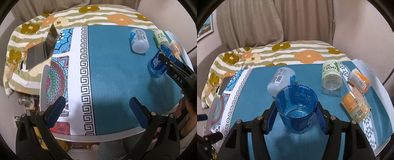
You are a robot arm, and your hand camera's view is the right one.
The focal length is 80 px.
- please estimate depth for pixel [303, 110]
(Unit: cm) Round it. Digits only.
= 14
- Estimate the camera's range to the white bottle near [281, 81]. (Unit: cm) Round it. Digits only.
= 18
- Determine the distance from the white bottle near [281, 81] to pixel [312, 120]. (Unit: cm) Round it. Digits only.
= 12
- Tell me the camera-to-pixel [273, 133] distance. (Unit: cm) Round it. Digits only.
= 15
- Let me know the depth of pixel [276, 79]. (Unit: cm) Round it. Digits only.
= 18
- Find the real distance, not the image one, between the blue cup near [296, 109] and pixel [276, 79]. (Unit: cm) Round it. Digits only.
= 9
